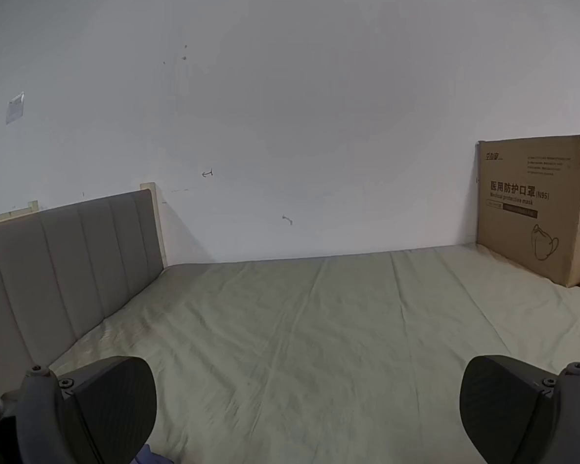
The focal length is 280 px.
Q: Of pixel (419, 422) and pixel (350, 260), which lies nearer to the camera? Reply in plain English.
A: Between pixel (419, 422) and pixel (350, 260), the one more in the foreground is pixel (419, 422).
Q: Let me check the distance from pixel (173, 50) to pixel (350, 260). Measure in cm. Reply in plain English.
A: A string stretched from pixel (173, 50) to pixel (350, 260) would measure 123 cm.
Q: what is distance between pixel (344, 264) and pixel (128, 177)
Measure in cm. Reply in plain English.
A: Between pixel (344, 264) and pixel (128, 177), the distance is 105 cm.
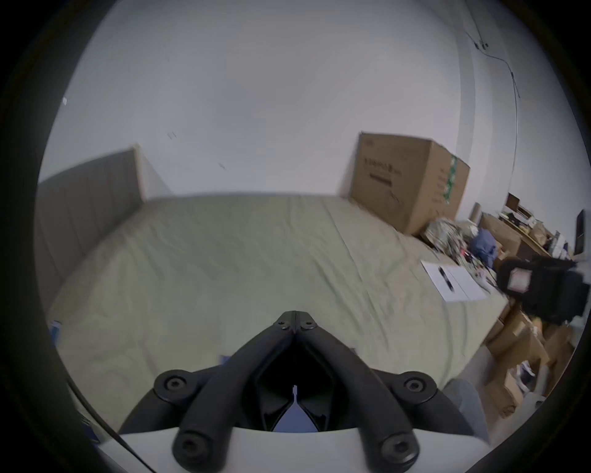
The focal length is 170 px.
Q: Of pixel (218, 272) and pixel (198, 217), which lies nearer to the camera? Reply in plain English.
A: Between pixel (218, 272) and pixel (198, 217), the one more in the foreground is pixel (218, 272).
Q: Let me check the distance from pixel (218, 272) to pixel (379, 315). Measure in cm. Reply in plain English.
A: A string stretched from pixel (218, 272) to pixel (379, 315) would measure 43 cm.
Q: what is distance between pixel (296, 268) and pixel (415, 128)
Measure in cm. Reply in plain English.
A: Between pixel (296, 268) and pixel (415, 128), the distance is 154 cm.
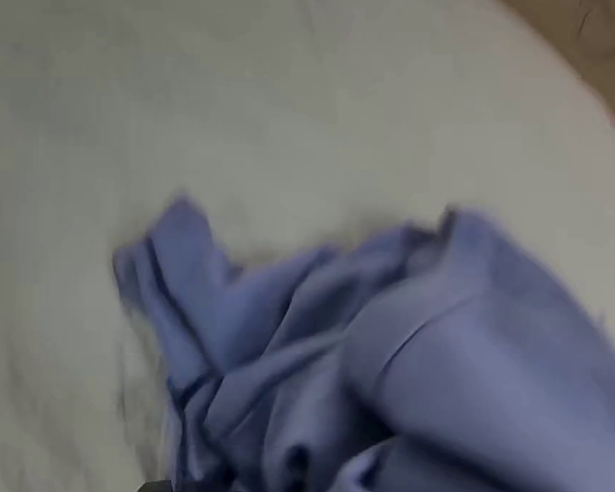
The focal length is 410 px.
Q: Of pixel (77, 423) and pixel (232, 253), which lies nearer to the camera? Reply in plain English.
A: Between pixel (77, 423) and pixel (232, 253), the one more in the foreground is pixel (77, 423).
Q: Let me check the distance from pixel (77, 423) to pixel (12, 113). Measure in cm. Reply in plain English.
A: A string stretched from pixel (77, 423) to pixel (12, 113) would measure 19 cm.
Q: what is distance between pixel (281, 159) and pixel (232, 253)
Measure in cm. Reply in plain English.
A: Between pixel (281, 159) and pixel (232, 253), the distance is 7 cm.
